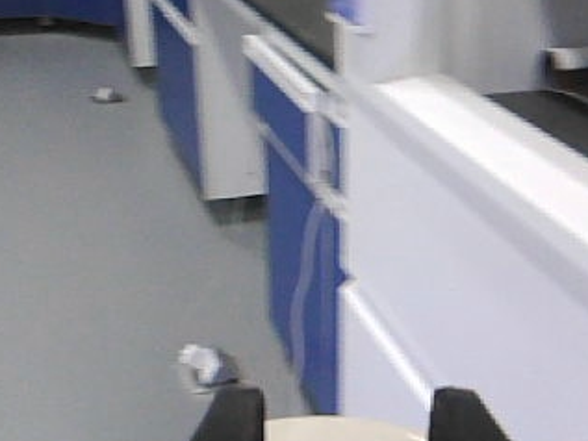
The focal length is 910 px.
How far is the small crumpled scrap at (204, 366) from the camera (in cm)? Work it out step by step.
Physical span ≈ 10.3 cm
Edges: (180, 378), (227, 356)
Span in the image = √((227 - 180)² + (378 - 356)²) = 52 px
Depth = focal length · physical span / span in the image = 910 · 10.3 / 52 = 180.2 cm
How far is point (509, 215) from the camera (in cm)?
59.4
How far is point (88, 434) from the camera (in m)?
1.66
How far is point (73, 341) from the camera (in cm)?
194.1
